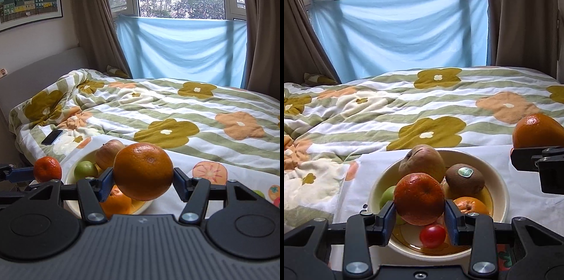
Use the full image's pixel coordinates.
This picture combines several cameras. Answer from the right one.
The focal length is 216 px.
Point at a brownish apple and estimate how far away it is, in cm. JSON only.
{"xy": [423, 160], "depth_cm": 29.4}
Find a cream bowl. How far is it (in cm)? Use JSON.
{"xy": [499, 184], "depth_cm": 29.8}
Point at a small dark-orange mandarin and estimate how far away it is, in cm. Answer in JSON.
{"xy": [419, 199], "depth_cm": 13.7}
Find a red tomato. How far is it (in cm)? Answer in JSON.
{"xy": [431, 235], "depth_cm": 25.0}
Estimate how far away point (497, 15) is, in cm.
117.1
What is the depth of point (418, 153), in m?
0.299
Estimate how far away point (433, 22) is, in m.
1.317
